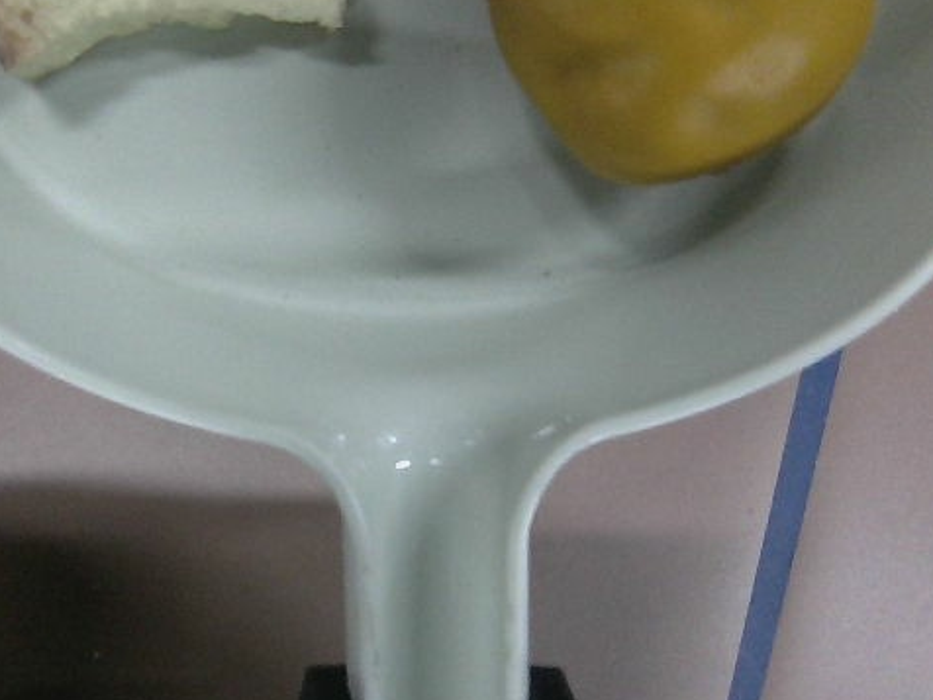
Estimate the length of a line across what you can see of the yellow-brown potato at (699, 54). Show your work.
Actual span ~ 6.3 cm
Edge pixels: (502, 54), (859, 54)
Span in pixels = 859 - 502 = 357 px
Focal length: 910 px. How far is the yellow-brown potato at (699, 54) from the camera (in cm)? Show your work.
Depth = focal length * actual span / span in pixels = 910 * 6.3 / 357 = 16.1 cm
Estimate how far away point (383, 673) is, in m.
0.148
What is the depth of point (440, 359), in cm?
17.5
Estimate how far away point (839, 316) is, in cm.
14.7
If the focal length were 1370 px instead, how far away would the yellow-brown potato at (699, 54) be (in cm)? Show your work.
Depth = focal length * actual span / span in pixels = 1370 * 6.3 / 357 = 24.2 cm
